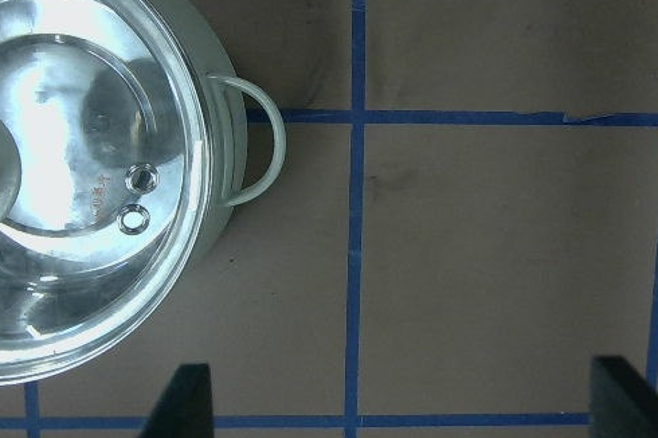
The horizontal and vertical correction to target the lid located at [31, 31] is 0.211 m to the left and 0.106 m up.
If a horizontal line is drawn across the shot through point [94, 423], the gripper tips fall above it.
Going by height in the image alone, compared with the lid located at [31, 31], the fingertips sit lower.
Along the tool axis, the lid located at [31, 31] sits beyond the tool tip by 0.238 m.
